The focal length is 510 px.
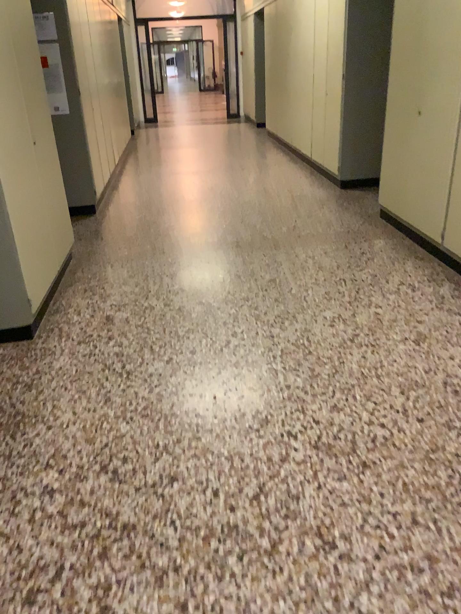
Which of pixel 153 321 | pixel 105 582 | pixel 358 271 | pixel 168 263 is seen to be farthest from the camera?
pixel 168 263

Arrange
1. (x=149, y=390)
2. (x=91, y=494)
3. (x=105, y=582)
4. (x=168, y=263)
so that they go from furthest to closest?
1. (x=168, y=263)
2. (x=149, y=390)
3. (x=91, y=494)
4. (x=105, y=582)

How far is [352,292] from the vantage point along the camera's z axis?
323 cm

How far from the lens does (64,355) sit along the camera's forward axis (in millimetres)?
2678

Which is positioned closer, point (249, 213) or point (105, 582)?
point (105, 582)

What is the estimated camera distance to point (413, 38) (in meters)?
3.62

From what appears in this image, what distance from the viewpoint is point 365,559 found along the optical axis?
153cm

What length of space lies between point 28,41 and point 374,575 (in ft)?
9.49

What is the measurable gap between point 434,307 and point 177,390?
1.65m

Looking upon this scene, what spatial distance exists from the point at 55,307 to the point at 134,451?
152 cm

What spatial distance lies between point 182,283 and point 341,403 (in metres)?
1.59

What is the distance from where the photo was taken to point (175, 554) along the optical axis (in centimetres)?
156

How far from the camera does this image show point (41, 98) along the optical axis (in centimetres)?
290

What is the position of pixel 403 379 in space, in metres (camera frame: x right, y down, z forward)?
(0.81, 0.36, 2.36)

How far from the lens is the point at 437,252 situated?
363 cm

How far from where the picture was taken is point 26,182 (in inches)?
108

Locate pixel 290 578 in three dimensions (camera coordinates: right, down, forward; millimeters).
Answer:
(177, 807, 1480)

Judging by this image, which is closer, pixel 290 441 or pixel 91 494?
pixel 91 494

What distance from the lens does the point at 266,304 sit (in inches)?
123

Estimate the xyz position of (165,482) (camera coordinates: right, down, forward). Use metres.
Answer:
(-0.23, 0.65, 1.82)

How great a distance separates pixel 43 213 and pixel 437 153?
2563 mm

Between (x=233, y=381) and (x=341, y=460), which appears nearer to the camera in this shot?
(x=341, y=460)

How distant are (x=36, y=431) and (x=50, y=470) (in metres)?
0.27
